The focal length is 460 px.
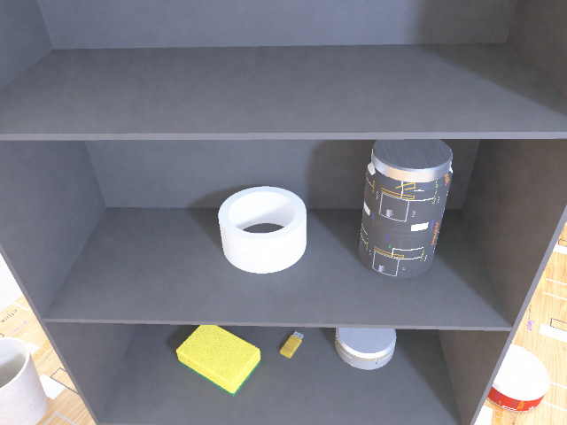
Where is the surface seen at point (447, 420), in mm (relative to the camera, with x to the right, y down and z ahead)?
(208, 263, 580)

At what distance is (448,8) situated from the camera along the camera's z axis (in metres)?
0.438

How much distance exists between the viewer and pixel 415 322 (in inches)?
17.51

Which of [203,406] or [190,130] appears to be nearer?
[190,130]

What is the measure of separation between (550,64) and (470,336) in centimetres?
32.3

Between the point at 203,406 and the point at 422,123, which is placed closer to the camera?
the point at 422,123

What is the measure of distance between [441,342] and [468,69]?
41.8cm

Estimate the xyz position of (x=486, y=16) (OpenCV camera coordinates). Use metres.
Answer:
(0.196, -0.189, 0.441)

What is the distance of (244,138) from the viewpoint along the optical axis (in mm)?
325

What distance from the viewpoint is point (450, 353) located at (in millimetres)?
626

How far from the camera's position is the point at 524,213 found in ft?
1.360

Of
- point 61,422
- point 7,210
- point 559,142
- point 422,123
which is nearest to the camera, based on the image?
point 422,123

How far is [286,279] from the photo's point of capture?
0.495m

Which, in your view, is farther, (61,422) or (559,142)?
(61,422)

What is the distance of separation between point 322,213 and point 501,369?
1.027 feet

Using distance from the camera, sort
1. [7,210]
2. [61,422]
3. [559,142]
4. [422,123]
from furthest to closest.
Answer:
[61,422] > [7,210] > [559,142] > [422,123]

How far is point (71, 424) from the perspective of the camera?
0.596 metres

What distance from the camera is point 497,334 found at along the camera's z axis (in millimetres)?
471

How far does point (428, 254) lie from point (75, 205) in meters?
0.396

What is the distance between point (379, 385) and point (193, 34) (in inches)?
19.53

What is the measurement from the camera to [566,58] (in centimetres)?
34.7

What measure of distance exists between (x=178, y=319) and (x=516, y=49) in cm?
41.7

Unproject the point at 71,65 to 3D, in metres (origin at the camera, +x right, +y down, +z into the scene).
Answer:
(-0.204, -0.142, 0.441)
